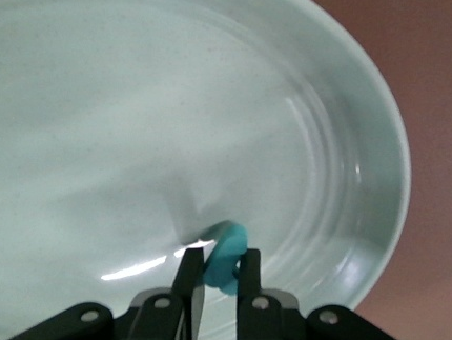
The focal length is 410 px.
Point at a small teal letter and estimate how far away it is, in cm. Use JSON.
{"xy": [226, 253], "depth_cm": 15.2}
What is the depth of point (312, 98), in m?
0.13
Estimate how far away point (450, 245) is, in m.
0.20
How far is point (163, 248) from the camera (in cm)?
15.8
